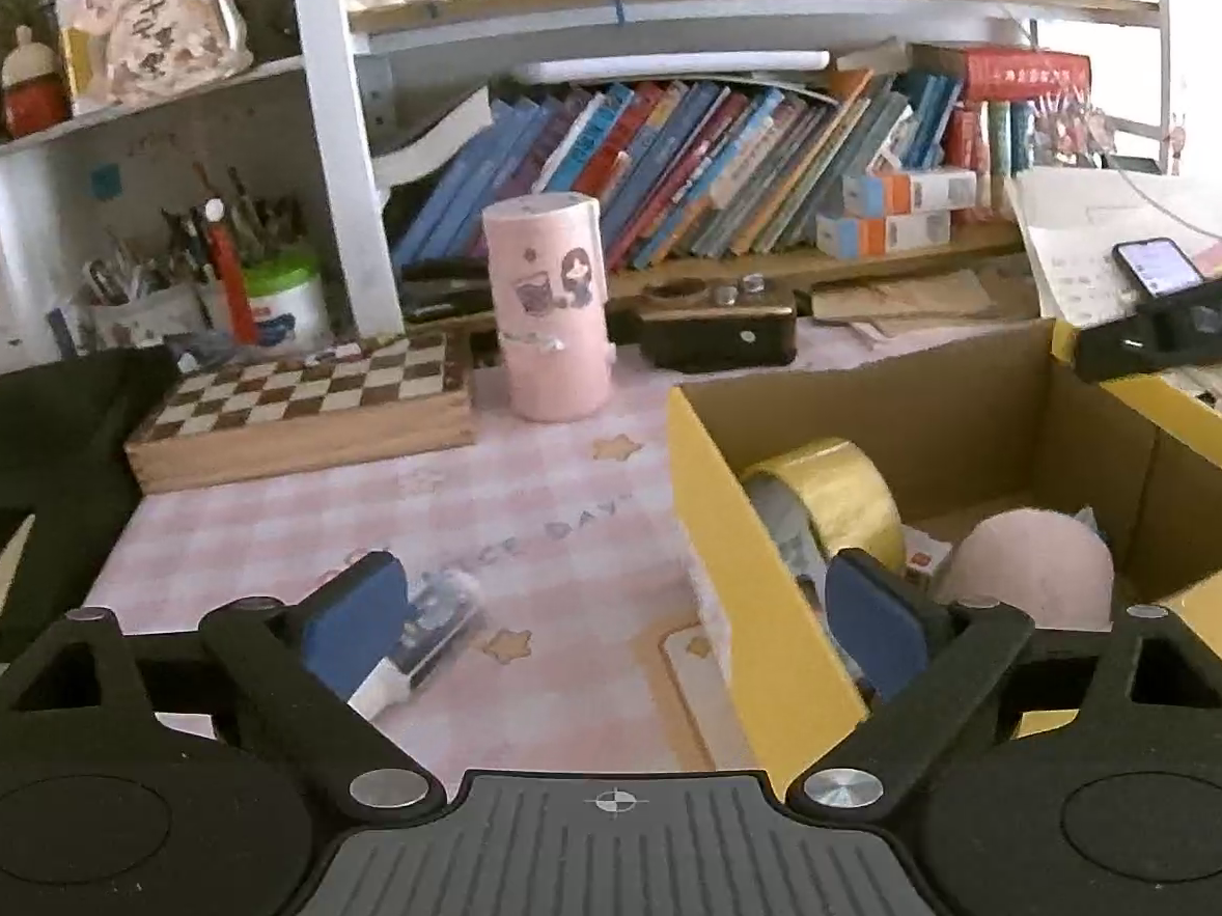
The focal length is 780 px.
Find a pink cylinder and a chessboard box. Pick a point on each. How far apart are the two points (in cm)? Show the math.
Pink cylinder: pixel (549, 306), depth ≈ 56.1 cm
Chessboard box: pixel (304, 400), depth ≈ 56.8 cm
Gap in the image plane ≈ 20.6 cm
Depth gap = 56.8 - 56.1 = 0.7 cm
Total distance = √(gap in the image plane² + depth gap²) = √(20.6² + 0.7²) = 20.6 cm
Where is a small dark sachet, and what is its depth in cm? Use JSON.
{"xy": [435, 630], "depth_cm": 35.6}
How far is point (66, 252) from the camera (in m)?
0.753
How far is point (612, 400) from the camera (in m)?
0.618
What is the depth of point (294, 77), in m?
0.828
